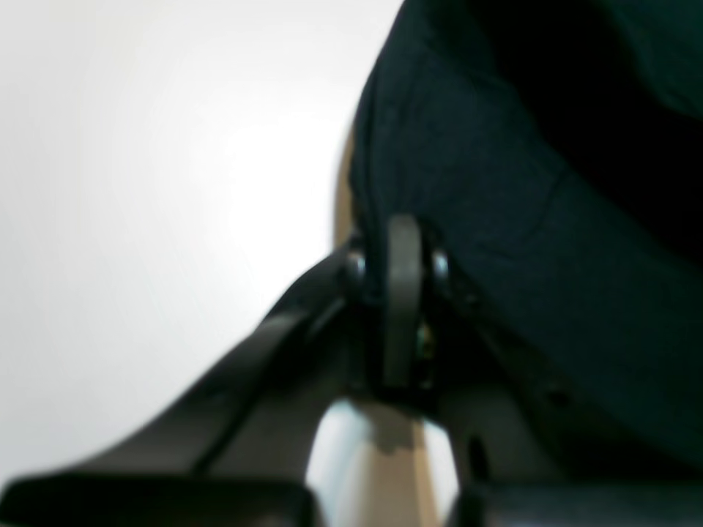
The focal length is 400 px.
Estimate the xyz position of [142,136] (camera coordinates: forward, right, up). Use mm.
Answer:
(135, -67, 41)

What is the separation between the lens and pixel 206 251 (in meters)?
0.126

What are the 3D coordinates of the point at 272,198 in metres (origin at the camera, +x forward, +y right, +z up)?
(0.134, -0.026, 0.021)

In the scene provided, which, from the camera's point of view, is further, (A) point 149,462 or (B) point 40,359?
(B) point 40,359

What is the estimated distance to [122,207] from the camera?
5.02 inches

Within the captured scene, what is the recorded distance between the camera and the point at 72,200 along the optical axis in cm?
12.6

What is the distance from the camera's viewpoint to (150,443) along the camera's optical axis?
53mm

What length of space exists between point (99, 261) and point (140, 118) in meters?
0.050

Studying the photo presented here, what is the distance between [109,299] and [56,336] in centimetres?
1.5

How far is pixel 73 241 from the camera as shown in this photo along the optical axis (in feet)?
0.402

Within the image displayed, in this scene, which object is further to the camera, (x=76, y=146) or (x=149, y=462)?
(x=76, y=146)

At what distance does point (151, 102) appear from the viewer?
140mm

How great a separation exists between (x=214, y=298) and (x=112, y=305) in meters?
0.027

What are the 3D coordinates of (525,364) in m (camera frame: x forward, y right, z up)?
(0.065, 0.030, -0.017)

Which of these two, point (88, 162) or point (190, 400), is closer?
point (190, 400)

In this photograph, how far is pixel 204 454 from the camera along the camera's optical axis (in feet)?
0.167

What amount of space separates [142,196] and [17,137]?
42mm

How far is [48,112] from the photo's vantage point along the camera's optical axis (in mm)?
135

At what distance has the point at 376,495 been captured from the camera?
11.8 centimetres

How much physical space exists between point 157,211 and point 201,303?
33 mm
